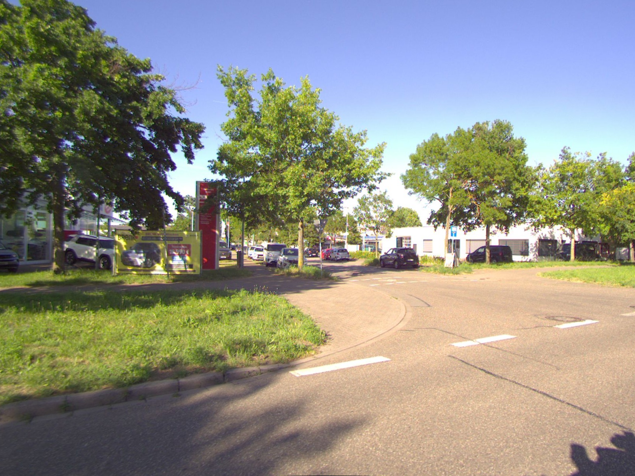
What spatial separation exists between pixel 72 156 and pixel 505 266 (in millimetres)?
23767

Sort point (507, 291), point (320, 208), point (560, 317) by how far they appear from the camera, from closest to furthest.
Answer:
point (560, 317), point (507, 291), point (320, 208)

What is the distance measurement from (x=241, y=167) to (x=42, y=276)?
8.97 m

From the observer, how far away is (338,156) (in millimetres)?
19808

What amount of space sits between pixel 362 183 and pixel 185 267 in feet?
34.3

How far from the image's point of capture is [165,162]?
718 inches

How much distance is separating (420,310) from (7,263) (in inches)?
771

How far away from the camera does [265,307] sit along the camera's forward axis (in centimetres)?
853

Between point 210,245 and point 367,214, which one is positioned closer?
point 210,245

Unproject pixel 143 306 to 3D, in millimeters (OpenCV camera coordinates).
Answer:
(-3958, 1487, 9025)

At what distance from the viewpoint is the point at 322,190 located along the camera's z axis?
20.5 meters

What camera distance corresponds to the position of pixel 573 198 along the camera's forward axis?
108ft

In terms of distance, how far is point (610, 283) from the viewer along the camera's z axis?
16520mm

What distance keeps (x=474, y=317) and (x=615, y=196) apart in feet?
97.6

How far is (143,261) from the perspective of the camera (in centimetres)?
1635

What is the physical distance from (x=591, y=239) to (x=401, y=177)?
36.0 m

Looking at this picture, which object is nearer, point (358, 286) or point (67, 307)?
point (67, 307)

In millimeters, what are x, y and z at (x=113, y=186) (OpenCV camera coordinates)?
(-7506, -1824, 14666)

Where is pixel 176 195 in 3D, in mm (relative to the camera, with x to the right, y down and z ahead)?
(-5462, -1591, 15431)

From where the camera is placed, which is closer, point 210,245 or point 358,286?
point 358,286

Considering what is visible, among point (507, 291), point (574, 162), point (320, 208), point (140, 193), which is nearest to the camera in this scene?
point (507, 291)

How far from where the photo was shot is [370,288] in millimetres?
14120

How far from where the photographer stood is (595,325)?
744cm
